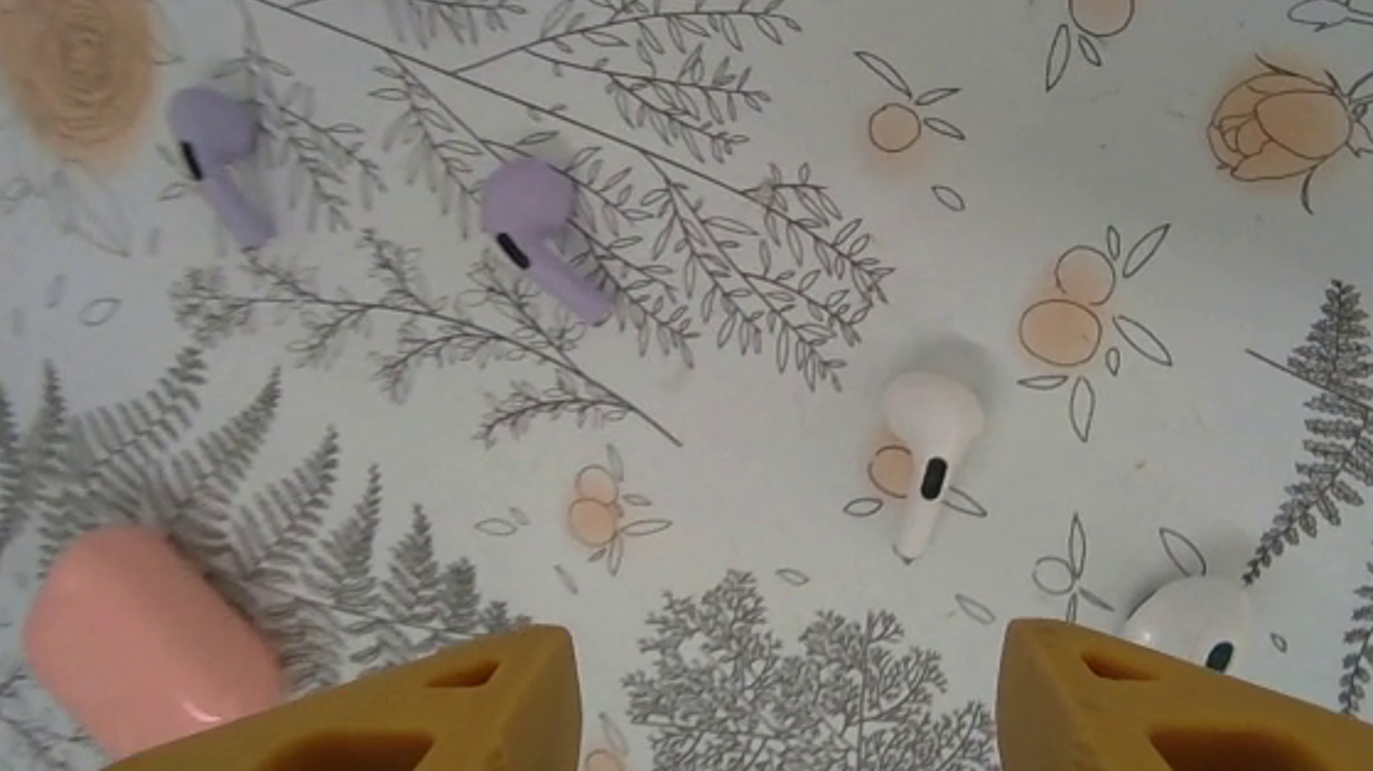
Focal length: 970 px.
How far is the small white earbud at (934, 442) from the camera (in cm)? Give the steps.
Real size ≈ 2.6 cm
Endpoints: (934, 376), (934, 529)
Size in pixels = 529 − 376 = 153 px
Depth = focal length × real size / size in pixels = 970 × 2.6 / 153 = 16.5 cm
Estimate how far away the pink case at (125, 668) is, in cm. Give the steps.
Real size ≈ 4.2 cm
Endpoints: (74, 716), (209, 590)
Size in pixels = √((209 − 74)² + (716 − 590)²) = 185 px
Depth = focal length × real size / size in pixels = 970 × 4.2 / 185 = 22.0 cm
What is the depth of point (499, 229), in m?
0.169
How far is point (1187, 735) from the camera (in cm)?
7.1
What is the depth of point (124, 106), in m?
0.208
